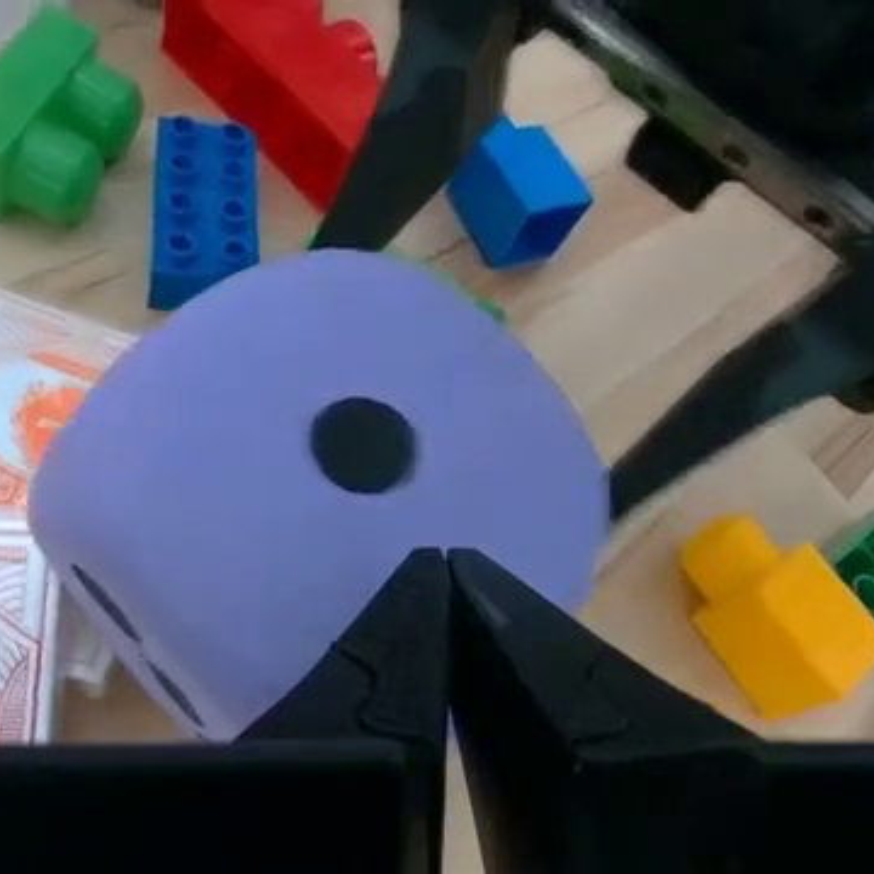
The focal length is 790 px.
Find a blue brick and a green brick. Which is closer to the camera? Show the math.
Blue brick: pixel (207, 154), depth ≈ 25.2 cm
Green brick: pixel (40, 122), depth ≈ 22.8 cm
Compare the depths: 22.8 < 25.2
Closer to the camera: green brick
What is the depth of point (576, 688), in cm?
6.6
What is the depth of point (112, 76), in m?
0.247
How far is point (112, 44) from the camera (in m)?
0.289
